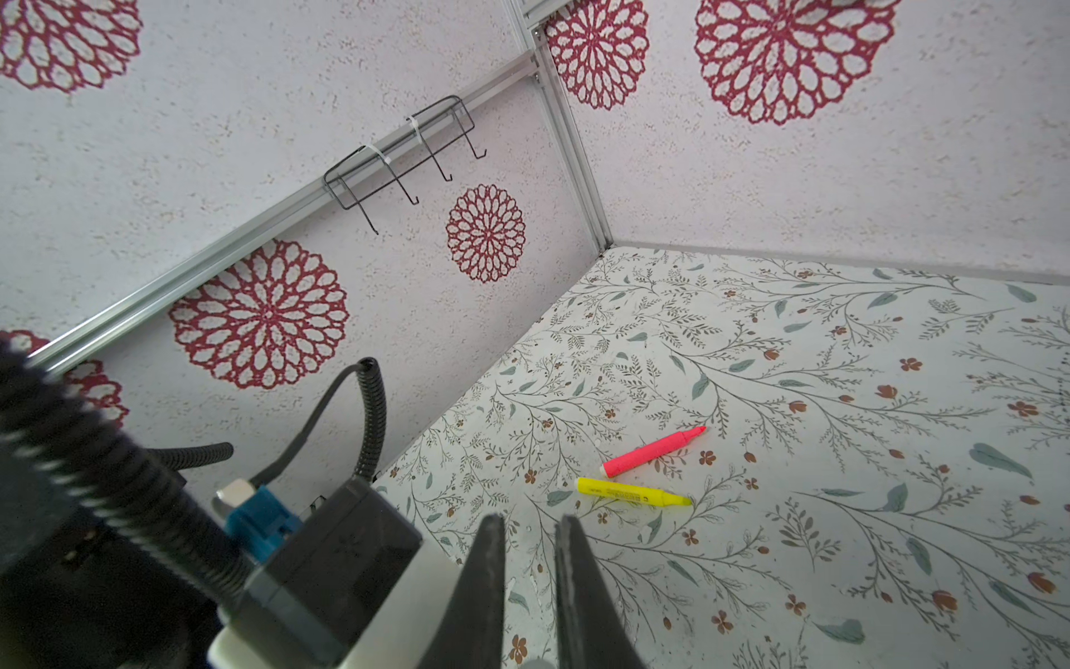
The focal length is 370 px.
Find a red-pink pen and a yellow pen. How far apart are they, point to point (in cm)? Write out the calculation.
Red-pink pen: at (674, 442), depth ≈ 40.7 cm
Yellow pen: at (588, 486), depth ≈ 41.3 cm
Difference across the image ≈ 10.4 cm
Depth difference = 41.3 − 40.7 = 0.6 cm
Straight-line distance = √(difference across the image² + depth difference²) = √(10.4² + 0.6²) = 10.4 cm
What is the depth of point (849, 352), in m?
0.404
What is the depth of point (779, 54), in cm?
44.6
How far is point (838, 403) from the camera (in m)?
0.371
